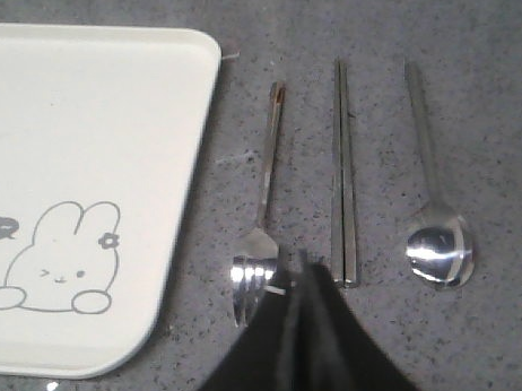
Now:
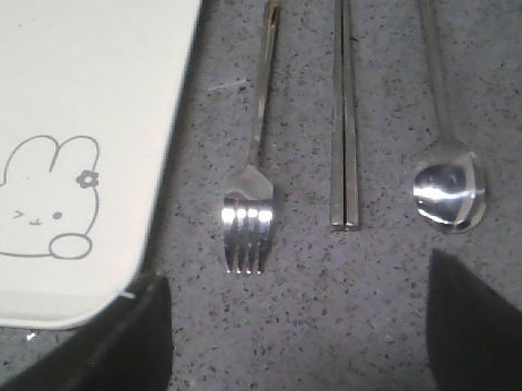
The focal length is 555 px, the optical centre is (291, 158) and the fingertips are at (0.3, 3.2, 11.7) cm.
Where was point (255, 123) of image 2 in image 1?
[262, 189]
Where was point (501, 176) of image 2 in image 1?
[487, 238]
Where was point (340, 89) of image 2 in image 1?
[339, 159]
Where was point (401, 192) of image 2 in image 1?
[396, 252]
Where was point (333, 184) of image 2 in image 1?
[333, 245]
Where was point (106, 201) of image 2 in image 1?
[125, 261]
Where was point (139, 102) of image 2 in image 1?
[157, 171]
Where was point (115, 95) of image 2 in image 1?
[136, 165]
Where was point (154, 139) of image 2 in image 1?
[170, 204]
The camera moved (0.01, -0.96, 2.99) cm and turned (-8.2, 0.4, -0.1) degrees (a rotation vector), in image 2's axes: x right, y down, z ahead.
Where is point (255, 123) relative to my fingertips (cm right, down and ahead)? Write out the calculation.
Match in image 1: (262, 189)
Lens distortion: small, but the parallax is too slight for a reliable depth
Depth ≈ 30.8 cm
Right of the camera = (x - centre x) · depth / focal length = (255 - 291) · 30.8 / 555 = -2.0 cm
Down from the camera = (y - centre y) · depth / focal length = (123 - 158) · 30.8 / 555 = -1.9 cm
From the fingertips = (right, down, depth) - fingertips = (-2.0, -1.9, 30.8) - (0.3, 3.2, 11.7) = (-2.3, -5.1, 19.1) cm
Is that point where the fingertips would close? no
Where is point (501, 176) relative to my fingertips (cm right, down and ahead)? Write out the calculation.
Match in image 1: (487, 238)
Lens distortion: small
Corrected for the turn = (487, 238) rotated by (8.2, -0.4, 0.1) degrees = (481, 158)
Parallax in x = 481 - 501 = -20 px
Pixels from centre = 481 - 291 = 190 px
Depth = (focal length · move right - pixels from centre · move ahead) / parallax = (555 · 0.01 - 190 · 2.99) / (-20) = (5.55 - 568.1) / (-20) = -562.55 / (-20) = 28.1 cm
Right of the camera = (x - centre x) · depth / focal length = (501 - 291) · 28.1 / 555 = 10.6 cm
Down from the camera = (y - centre y) · depth / focal length = (176 - 158) · 28.1 / 555 = 0.9 cm
From the fingertips = (right, down, depth) - fingertips = (10.6, 0.9, 28.1) - (0.3, 3.2, 11.7) = (10.3, -2.3, 16.4) cm
Is that point where the fingertips would close? no
